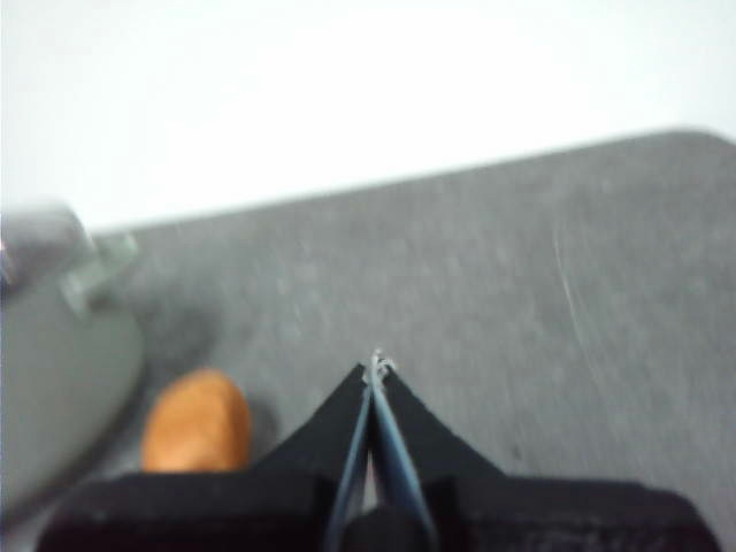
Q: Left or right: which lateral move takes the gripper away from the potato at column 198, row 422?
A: right
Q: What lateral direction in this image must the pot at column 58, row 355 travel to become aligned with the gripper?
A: right
